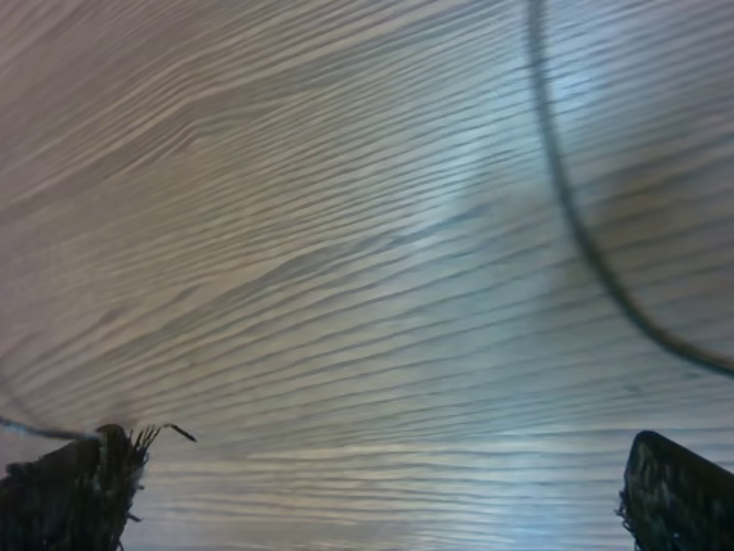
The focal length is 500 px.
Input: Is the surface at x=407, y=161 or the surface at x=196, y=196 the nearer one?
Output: The surface at x=407, y=161.
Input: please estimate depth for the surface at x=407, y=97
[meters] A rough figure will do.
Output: Approximately 0.24 m.
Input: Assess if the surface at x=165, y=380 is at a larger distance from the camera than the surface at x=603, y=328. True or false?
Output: True.
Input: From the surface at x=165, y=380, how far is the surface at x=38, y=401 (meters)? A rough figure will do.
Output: Approximately 0.15 m.
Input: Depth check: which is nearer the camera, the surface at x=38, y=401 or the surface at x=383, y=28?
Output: The surface at x=383, y=28.
